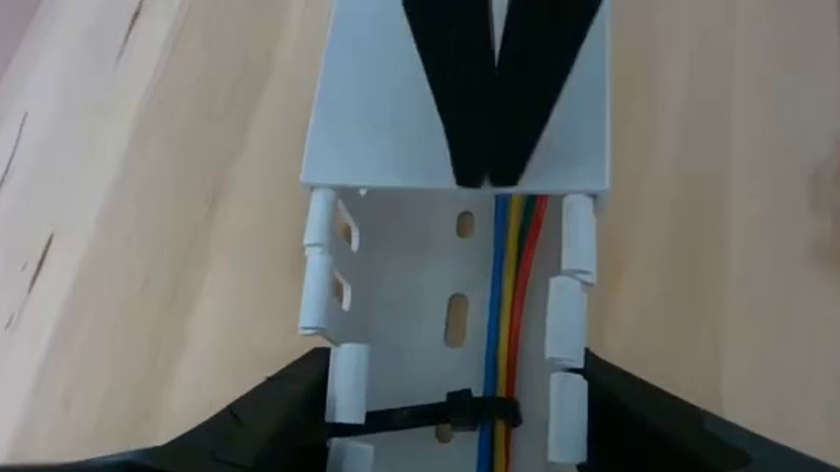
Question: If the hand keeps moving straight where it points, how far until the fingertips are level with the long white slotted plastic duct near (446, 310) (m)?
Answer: 0.015

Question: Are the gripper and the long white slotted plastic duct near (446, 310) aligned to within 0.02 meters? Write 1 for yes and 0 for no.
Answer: 1

